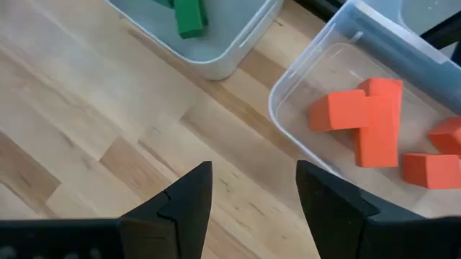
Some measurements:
If this camera image were flipped horizontally twice, which side of the green block at (189, 20) would the orange block at (431, 172) be on: left or right?
right
Is the orange block at (431, 172)'s pixel column index in the image higher than the green block at (189, 20)'s?
yes
Between saying the orange bar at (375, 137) is on the photo's right and saying it is on the photo's left, which is accurate, the first or the second?
the first
If the gripper moved sideways into the orange bar, which side of the gripper, right or left, would trail behind the contact, as the camera sees it?
left
Suppose the image is a map with north at the top. Is the green block at (189, 20) north of the orange bar?
yes
